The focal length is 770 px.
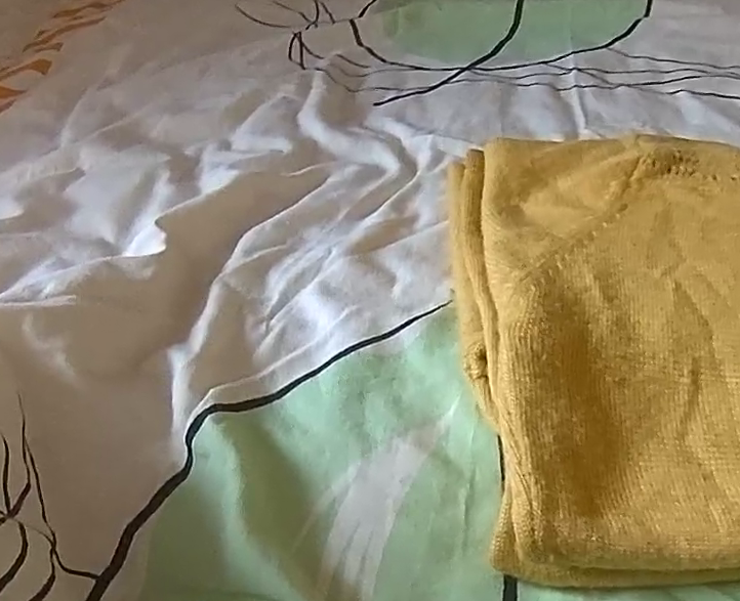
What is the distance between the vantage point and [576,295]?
0.242 metres

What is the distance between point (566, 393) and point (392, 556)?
0.226 feet

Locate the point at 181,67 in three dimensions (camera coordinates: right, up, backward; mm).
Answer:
(-136, 171, -521)

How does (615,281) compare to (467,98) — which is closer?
(615,281)

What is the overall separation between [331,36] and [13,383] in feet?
1.240

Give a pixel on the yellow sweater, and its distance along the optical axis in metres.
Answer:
(735, 355), 0.221 metres

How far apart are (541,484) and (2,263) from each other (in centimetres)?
28.1

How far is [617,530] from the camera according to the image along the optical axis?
0.585 ft

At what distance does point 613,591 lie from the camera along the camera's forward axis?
0.191 meters

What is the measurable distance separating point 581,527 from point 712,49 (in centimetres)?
41.4

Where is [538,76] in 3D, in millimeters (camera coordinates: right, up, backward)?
(101, 144, -460)

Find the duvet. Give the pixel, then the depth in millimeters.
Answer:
(162, 253), 316 millimeters

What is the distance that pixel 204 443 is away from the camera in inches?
9.51

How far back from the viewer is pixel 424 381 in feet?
0.855

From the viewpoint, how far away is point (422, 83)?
46.9 centimetres

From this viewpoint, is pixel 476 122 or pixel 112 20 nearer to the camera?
pixel 476 122

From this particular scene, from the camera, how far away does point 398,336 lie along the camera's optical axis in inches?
11.01

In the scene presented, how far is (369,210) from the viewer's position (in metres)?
0.358

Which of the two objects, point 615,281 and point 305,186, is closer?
point 615,281
